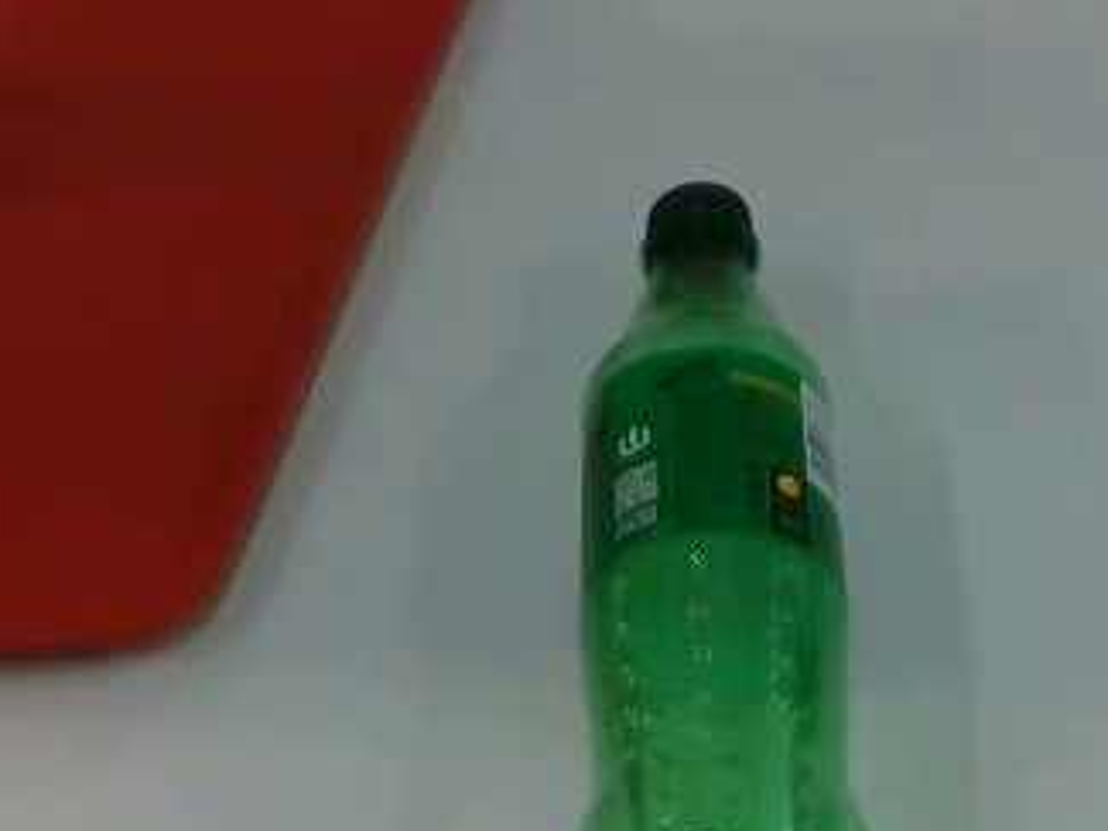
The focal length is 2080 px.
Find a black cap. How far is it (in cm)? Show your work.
Pixel: (695, 220)
Opposite edges: (648, 225), (750, 225)
Span in pixels = 750 − 648 = 102 px
Physical span ≈ 2.7 cm
Distance from the camera = focal length × physical span ÷ span in pixels = 2080 × 2.7 ÷ 102 = 55.1 cm
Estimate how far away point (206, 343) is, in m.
0.59
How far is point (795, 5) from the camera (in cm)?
67.7
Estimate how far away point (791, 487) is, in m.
0.46
